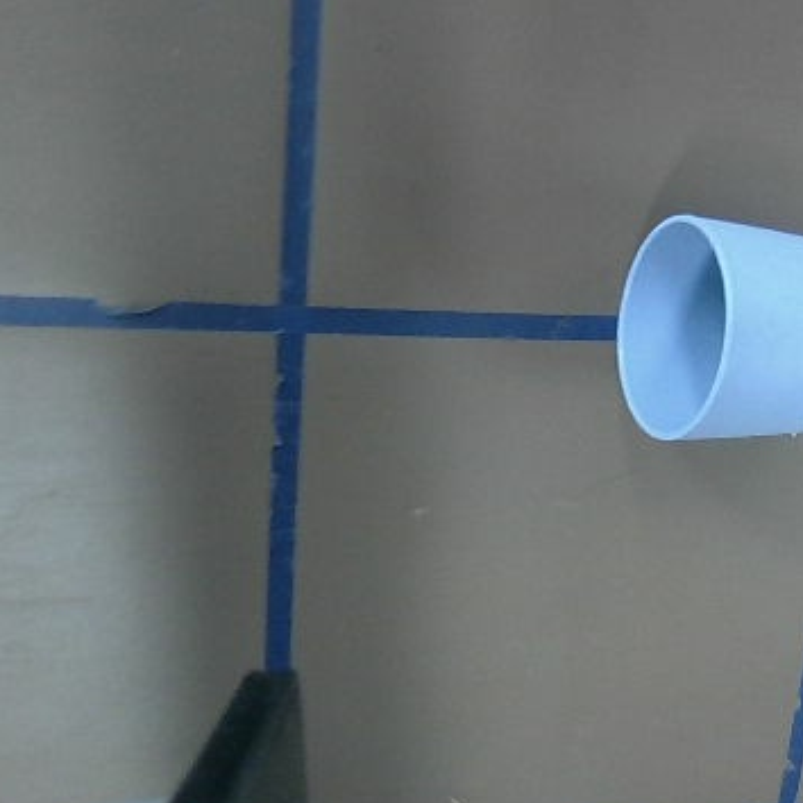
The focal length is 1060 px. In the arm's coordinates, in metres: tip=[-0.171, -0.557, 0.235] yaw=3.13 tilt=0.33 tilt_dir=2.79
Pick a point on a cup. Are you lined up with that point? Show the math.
Cup: at (758, 332)
Going straight down, the gripper lands at: (375, 336)
Error right in the image ~ 0.113 m
Error up in the image ~ 0.009 m
Image right, in the arm's axes = (cos(yaw), sin(yaw)) = (cos(3.13), sin(3.13)) = (-1.000, 0.012)
Image up, in the arm's axes = (-sin(yaw), cos(yaw)) = (-0.012, -1.000)
Move = error right * image right + error up * image up = 0.113 * (-1.000, 0.012) + 0.009 * (-0.012, -1.000) = (-0.113, -0.008) m
Target = tip + move = (-0.171, -0.557) + (-0.113, -0.008) = (-0.284, -0.565) m
Distance to move = sqrt((-0.113)**2 + (-0.008)**2) = 0.113 m
Lined up (within 0.02 m)? 0.113 >= 0.02, so no
